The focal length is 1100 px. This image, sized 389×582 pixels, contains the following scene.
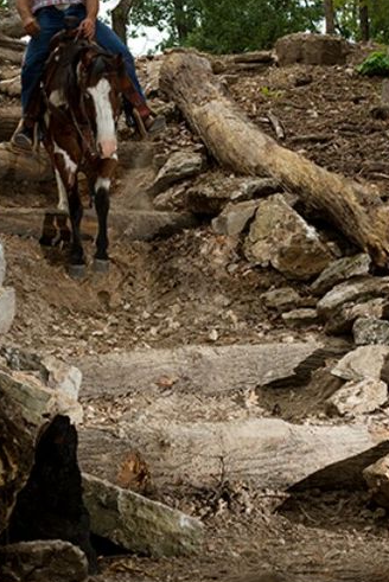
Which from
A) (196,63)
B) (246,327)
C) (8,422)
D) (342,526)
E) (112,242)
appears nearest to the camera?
(8,422)

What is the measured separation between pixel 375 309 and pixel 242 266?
6.89ft

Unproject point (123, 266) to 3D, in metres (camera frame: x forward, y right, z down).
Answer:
(9.75, -0.63, -0.22)

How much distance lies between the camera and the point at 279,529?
5.44 meters

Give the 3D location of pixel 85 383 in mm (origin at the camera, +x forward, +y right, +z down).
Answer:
(6949, -688, 586)

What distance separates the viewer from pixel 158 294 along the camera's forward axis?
371 inches

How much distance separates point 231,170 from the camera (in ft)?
36.5

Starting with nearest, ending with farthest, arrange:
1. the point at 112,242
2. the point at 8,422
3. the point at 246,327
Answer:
the point at 8,422, the point at 246,327, the point at 112,242

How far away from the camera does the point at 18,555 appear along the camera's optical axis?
4133mm

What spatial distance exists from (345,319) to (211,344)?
102cm

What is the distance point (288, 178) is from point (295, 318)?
2213 millimetres

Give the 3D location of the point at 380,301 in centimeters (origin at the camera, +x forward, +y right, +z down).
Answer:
(769, 130, 7)

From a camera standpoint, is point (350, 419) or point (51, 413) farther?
point (350, 419)

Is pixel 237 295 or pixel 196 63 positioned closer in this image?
pixel 237 295

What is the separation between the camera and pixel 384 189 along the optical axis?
10362 millimetres

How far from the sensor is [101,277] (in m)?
9.40

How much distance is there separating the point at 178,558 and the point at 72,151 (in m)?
5.11

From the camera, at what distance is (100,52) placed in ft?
28.7

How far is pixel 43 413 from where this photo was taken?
4458 mm

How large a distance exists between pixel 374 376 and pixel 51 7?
4.60 meters

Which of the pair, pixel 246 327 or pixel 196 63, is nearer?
pixel 246 327

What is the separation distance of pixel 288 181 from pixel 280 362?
3.25m

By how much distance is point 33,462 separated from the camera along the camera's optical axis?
13.9 ft
